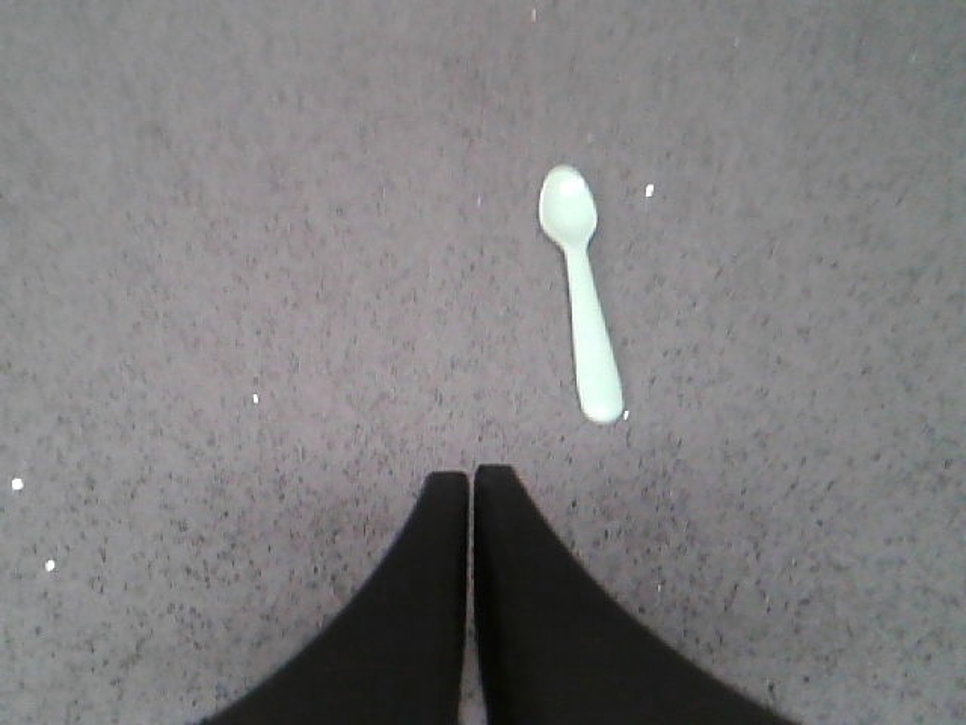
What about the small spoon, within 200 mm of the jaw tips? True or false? false
